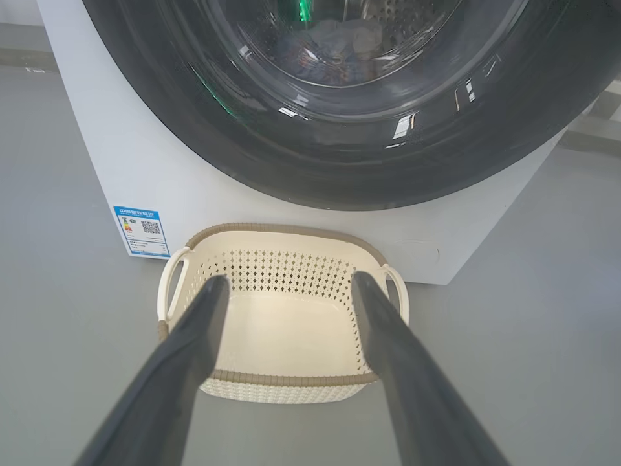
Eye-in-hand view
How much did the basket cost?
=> I can't tell the basket's price from a photo.
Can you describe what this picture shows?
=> A gripper's two dark fingers reach over a cream basket on a grey floor, in front of a white front-loading machine with a round dark door.
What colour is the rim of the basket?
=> Brownish tan
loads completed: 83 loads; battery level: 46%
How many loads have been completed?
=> 83 loads have been completed.
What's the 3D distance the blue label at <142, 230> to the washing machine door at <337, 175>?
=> about 12.7 in
